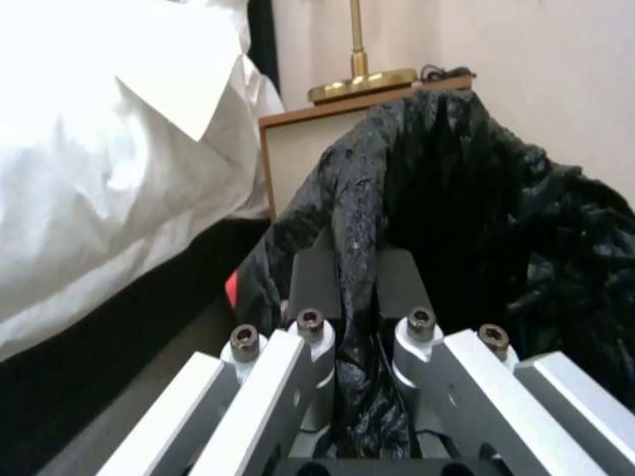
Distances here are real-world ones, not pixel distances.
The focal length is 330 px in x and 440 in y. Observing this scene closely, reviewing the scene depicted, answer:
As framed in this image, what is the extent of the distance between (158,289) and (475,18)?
81.3cm

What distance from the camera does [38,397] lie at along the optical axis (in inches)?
13.58

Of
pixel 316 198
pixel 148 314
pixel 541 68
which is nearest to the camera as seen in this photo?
pixel 316 198

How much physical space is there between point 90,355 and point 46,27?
0.299 metres

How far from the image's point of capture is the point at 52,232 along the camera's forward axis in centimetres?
31.5

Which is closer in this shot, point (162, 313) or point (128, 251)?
point (128, 251)

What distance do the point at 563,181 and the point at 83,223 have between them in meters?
0.417

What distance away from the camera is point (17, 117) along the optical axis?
308 mm

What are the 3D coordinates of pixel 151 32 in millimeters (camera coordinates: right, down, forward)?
(-214, -198, 420)

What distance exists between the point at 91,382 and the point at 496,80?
2.993 feet

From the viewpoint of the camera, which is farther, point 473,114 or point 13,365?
point 13,365

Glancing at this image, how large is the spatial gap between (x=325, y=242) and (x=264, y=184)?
57.4 centimetres

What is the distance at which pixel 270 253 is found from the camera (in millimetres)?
172

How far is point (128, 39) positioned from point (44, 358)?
29.9 centimetres

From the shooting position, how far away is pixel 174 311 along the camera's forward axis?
21.13 inches

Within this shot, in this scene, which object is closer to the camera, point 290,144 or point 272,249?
point 272,249

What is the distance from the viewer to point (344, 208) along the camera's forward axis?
0.433ft

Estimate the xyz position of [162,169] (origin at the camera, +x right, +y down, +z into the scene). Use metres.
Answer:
(-0.207, -0.069, 0.439)

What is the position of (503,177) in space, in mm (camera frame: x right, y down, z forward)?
(105, -26, 185)

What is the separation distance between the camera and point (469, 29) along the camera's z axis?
0.787 meters

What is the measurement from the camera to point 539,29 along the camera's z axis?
0.742 metres

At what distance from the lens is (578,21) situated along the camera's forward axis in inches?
28.21

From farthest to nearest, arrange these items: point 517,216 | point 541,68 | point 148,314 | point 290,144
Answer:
1. point 541,68
2. point 290,144
3. point 148,314
4. point 517,216
